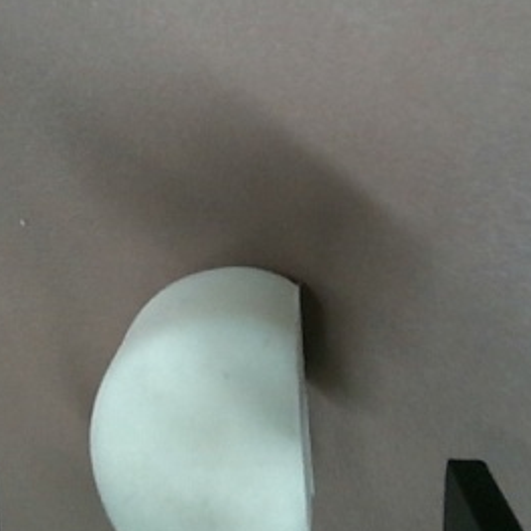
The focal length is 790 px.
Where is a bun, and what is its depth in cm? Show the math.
Position in the image: (206, 437)
Edge pixels: (89, 448), (310, 432)
Span in the image = sqrt((310 - 89)^2 + (448 - 432)^2) = 222 px
Physical span ≈ 4.4 cm
Depth = focal length * physical span / span in the image = 790 * 4.4 / 222 = 15.7 cm
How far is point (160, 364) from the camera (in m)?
0.15
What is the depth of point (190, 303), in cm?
15.9
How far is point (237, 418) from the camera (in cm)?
14.8
